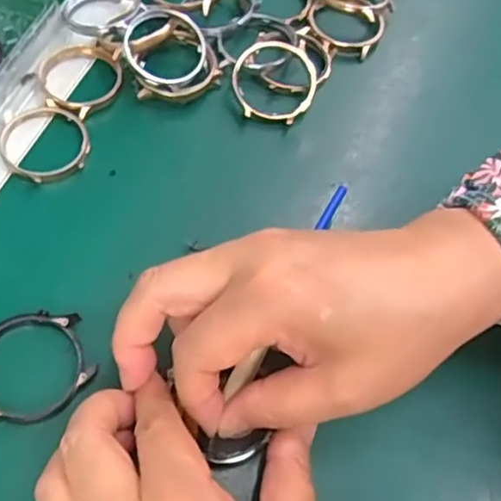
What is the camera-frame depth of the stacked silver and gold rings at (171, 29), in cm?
35.1
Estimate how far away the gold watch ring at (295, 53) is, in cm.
34.9
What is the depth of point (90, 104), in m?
0.342
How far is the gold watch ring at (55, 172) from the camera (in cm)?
32.7
